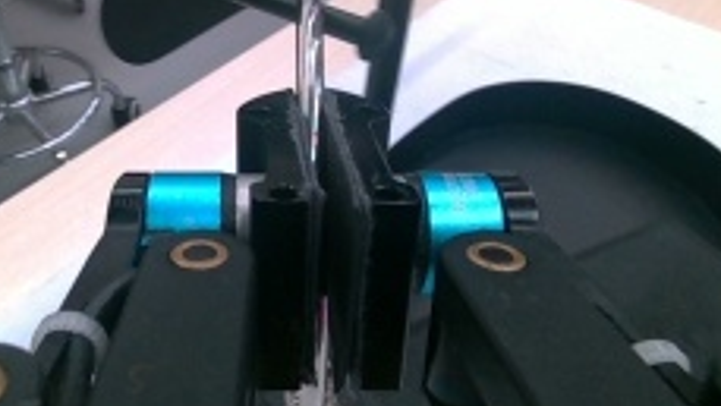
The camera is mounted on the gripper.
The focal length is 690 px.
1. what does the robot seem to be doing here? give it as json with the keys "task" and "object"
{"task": "gripping or handling an object between the jaws", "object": "thin, shiny, silvery item"}
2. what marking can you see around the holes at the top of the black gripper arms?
copper-coloured rings
3. Depth to the point at [199, 165], please. Report lengths in cm.
37 cm
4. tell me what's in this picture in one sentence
a black two-jaw gripper with bright blue bands is closed around a thin shiny item above a light tabletop, with a round-edged black tray or dish to the right and part of a wheeled chair or stool base in the background.
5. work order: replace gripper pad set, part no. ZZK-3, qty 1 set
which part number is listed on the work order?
the part number listed is ZZK-3.
